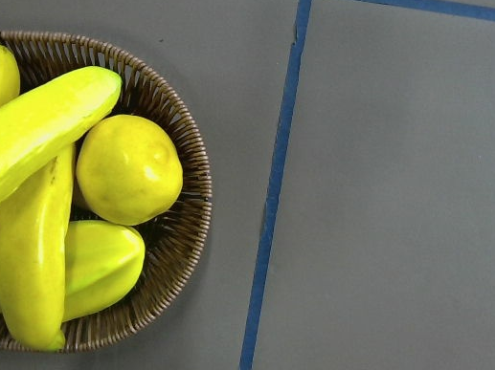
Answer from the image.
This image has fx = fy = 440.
From the lens, the round yellow fruit is about 285 millimeters away.
The real-world width of the round yellow fruit is close to 70 millimeters.
